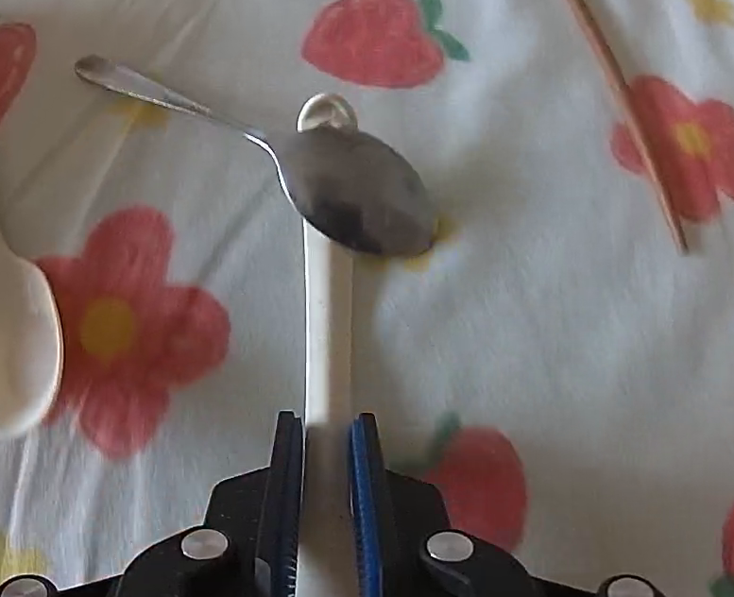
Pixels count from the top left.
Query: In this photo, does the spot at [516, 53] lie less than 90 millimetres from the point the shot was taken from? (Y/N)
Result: N
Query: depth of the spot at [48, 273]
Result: 150 millimetres
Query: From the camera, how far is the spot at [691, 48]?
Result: 176 millimetres
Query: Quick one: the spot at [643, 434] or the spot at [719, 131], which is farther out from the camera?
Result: The spot at [719, 131]
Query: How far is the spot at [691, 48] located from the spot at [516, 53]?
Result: 73 millimetres
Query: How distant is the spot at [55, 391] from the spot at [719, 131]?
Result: 215 millimetres
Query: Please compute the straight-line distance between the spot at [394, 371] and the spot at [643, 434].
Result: 64 millimetres
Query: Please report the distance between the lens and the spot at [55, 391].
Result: 135 millimetres
